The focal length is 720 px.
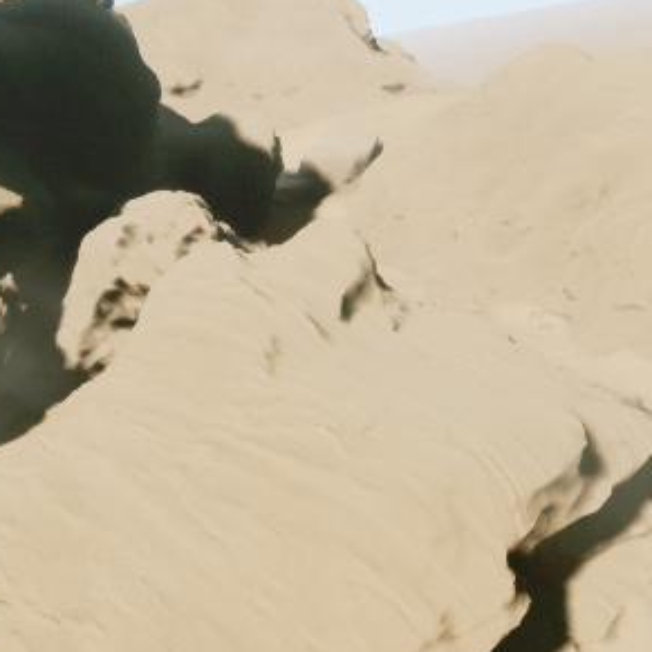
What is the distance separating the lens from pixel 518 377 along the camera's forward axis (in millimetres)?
34342

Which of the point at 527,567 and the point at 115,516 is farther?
the point at 527,567

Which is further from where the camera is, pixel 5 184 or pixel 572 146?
pixel 572 146

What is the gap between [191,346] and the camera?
34175 mm

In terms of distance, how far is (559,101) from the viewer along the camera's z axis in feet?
201

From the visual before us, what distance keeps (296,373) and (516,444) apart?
9.33 meters

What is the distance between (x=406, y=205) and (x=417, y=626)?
48.3 metres

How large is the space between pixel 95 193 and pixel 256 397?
3806 centimetres

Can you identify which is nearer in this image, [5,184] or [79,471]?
[79,471]

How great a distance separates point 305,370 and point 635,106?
33.7 metres

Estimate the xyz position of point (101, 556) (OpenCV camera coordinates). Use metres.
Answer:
(-8.77, 9.05, 26.12)

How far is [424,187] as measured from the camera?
67.1 metres

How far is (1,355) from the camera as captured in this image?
153 ft

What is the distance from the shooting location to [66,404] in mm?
35594

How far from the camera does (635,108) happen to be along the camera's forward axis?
54.0 meters

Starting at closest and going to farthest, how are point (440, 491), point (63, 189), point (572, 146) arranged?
point (440, 491), point (572, 146), point (63, 189)

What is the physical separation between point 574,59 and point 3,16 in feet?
165

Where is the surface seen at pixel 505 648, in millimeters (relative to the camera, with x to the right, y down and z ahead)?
(7096, 13244, 29610)

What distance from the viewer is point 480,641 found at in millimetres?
25078

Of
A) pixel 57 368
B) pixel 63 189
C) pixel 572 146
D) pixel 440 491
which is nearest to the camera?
pixel 440 491

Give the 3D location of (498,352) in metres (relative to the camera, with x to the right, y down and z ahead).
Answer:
(7.91, 1.58, 37.02)

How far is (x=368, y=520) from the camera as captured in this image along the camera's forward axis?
25481mm

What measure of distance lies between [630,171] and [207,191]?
136ft
